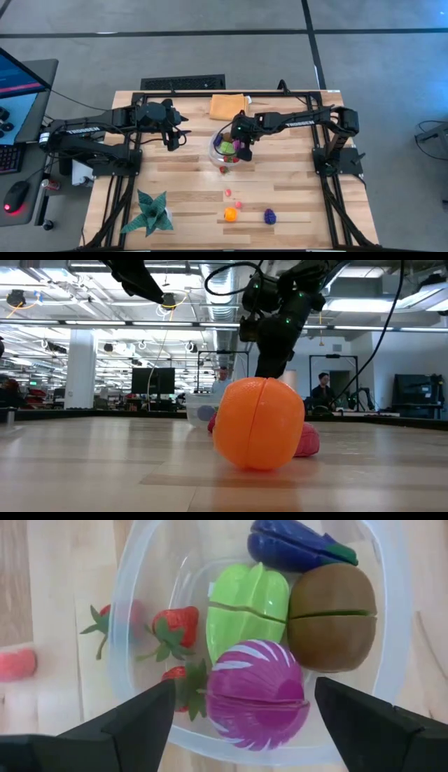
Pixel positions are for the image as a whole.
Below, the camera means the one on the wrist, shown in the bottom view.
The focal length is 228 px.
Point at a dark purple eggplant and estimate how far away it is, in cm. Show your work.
Position in the image: (297, 545)
Edge pixels: (247, 546), (347, 546)
Span in the image = 347 − 247 = 100 px
Real span ≈ 6.6 cm
Distance = focal length × real span ÷ span in the image = 228 × 6.6 ÷ 100 = 15.0 cm
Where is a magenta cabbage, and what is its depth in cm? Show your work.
Position in the image: (255, 693)
Edge pixels: (242, 641), (268, 749)
Span in the image = √((268 − 242)² + (749 − 641)²) = 111 px
Real span ≈ 5.2 cm
Distance = focal length × real span ÷ span in the image = 228 × 5.2 ÷ 111 = 10.7 cm
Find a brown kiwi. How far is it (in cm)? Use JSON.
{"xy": [332, 617], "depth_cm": 12.1}
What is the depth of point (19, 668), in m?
0.18
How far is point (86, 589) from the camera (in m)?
0.20
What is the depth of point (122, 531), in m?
0.20
